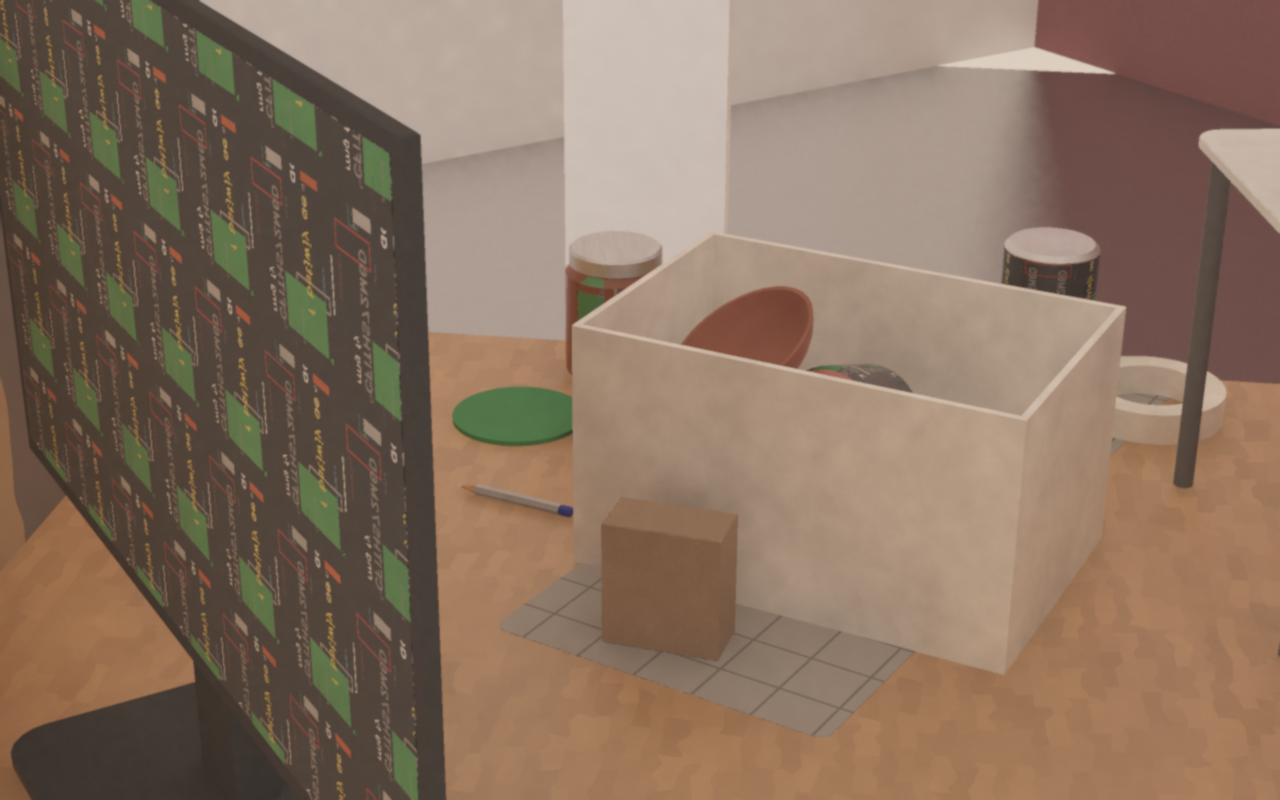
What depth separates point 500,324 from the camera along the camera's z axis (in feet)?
13.89

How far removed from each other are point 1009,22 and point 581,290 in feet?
15.30

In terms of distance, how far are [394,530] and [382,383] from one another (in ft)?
0.20

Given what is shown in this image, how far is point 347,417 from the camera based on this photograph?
85.2 centimetres

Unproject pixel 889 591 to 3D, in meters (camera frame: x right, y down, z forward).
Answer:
(0.153, 0.118, 1.317)

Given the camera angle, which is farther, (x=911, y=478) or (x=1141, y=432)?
(x=1141, y=432)

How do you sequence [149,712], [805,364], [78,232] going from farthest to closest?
1. [805,364]
2. [149,712]
3. [78,232]

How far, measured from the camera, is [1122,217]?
4832 mm

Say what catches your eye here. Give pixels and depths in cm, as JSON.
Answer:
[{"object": "box", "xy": [668, 578], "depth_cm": 129.7}]

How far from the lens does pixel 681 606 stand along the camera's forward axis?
130.2 cm

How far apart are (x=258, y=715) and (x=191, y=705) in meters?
0.21

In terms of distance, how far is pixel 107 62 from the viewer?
1037 millimetres

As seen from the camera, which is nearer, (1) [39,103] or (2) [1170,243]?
(1) [39,103]

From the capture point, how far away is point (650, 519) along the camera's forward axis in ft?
4.27

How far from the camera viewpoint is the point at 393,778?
89.4cm

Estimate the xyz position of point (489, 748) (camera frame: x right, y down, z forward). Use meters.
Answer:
(-0.086, 0.199, 1.224)

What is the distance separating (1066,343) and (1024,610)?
0.20 metres

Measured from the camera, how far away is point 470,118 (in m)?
5.19
